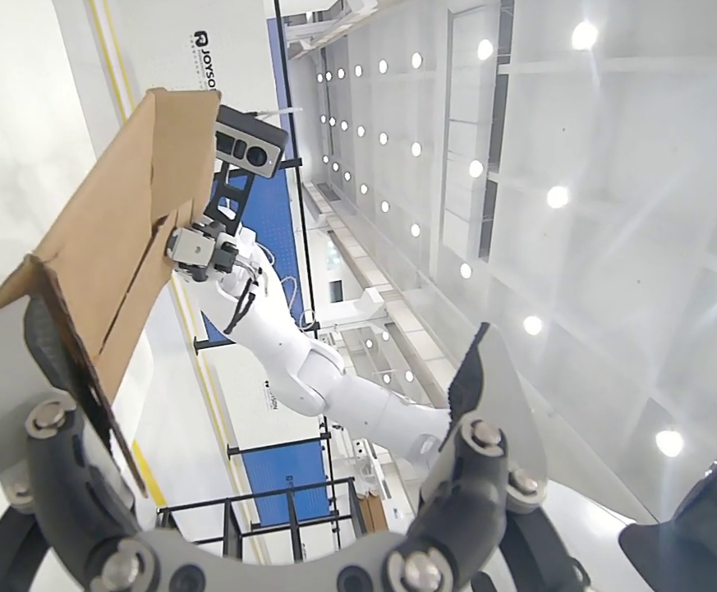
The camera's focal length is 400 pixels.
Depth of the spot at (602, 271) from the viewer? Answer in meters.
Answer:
3.571 meters.
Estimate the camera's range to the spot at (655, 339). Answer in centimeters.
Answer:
325.7 centimeters.
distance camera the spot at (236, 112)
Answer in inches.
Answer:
12.2 inches.
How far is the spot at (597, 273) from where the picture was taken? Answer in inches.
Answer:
142.3 inches.
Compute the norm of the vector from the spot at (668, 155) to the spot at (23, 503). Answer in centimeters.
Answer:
361.9 centimeters.
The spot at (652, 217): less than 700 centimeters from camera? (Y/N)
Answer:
Y.
